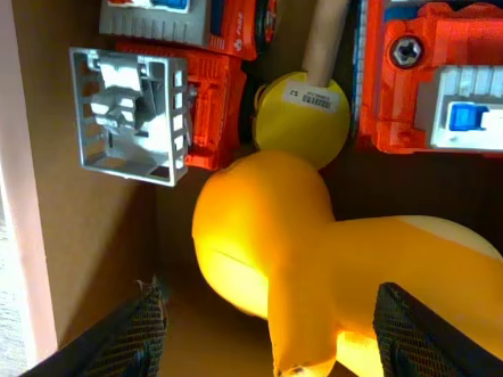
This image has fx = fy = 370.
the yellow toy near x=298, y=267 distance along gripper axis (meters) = 0.01
